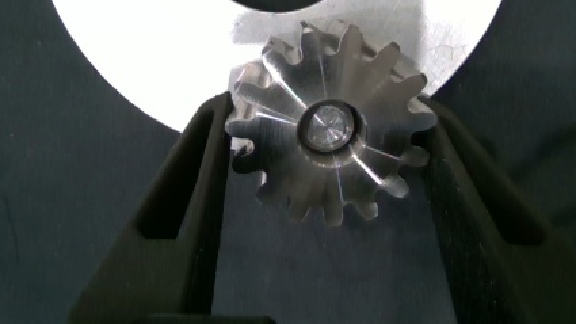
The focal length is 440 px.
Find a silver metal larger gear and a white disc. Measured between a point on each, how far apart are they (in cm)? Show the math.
Silver metal larger gear: pixel (330, 115), depth ≈ 10.2 cm
White disc: pixel (164, 34), depth ≈ 13.0 cm
Difference in the image plane ≈ 5.2 cm
Depth difference = 13.0 - 10.2 = 2.8 cm
Straight-line distance = sqrt(difference in the image plane^2 + depth difference^2) = sqrt(5.2^2 + 2.8^2) = 5.9 cm
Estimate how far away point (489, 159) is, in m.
0.095
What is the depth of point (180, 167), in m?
0.093
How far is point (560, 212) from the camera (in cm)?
15.6
